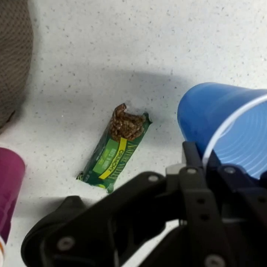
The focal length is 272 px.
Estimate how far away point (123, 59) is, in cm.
28.8
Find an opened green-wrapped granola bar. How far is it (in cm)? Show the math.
Pixel: (114, 148)
Opposite edges: (100, 139), (131, 156)
Apparent span = √((131 - 100)² + (156 - 139)²) = 35 px
Actual span ≈ 4.3 cm
Depth = focal length × actual span / apparent span = 272 × 4.3 / 35 = 33.4 cm
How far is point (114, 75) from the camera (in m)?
0.297
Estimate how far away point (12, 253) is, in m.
0.442
